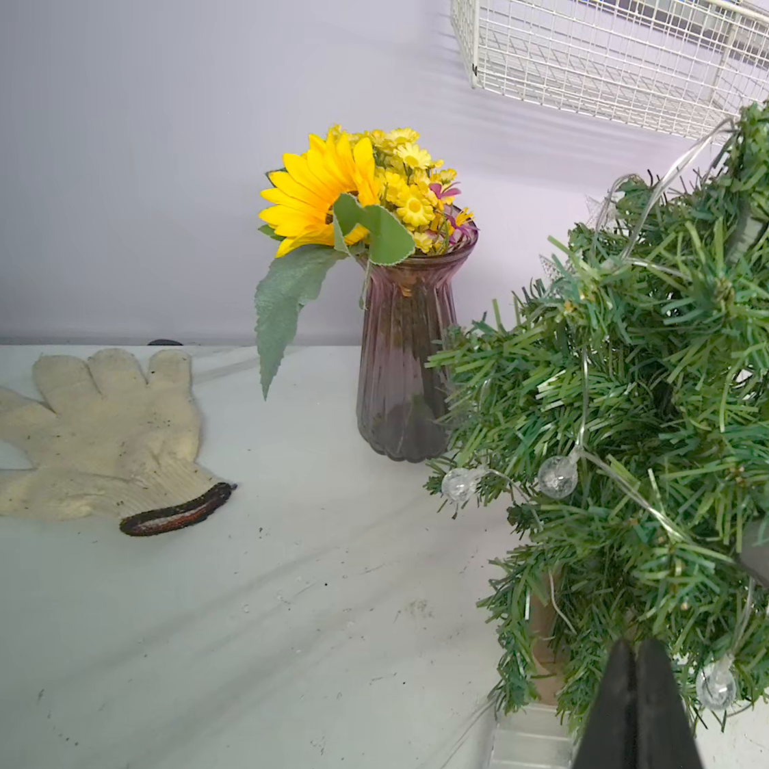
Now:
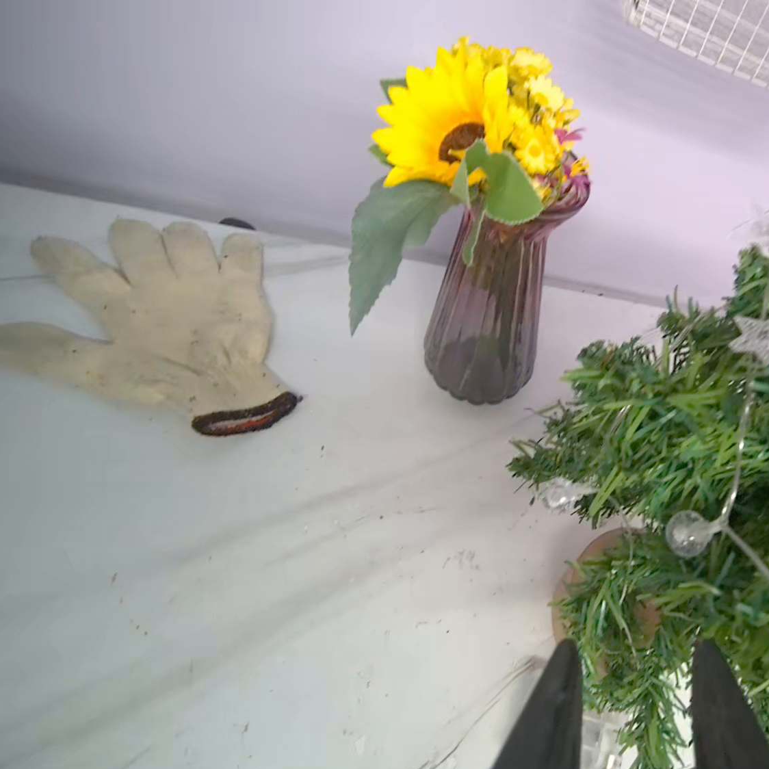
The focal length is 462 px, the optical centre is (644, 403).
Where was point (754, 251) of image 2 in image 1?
[579, 228]
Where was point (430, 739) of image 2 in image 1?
out of view
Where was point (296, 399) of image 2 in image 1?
[230, 488]
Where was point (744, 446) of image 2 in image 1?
[591, 383]
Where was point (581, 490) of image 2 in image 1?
[476, 474]
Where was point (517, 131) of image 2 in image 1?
[393, 191]
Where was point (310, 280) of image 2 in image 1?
[240, 380]
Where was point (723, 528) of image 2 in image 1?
[581, 454]
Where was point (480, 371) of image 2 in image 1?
[414, 429]
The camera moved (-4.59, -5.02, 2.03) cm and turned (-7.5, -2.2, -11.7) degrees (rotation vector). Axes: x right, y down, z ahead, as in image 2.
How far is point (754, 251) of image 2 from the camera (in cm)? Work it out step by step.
Match in image 1: (579, 228)
Lens distortion: small, but non-square pixels can throw off triangulation
Estimated depth ≈ 18.8 cm
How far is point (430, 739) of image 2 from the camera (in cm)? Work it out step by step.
Match in image 1: out of view, so can't triangulate
Estimated depth ≈ 30.2 cm
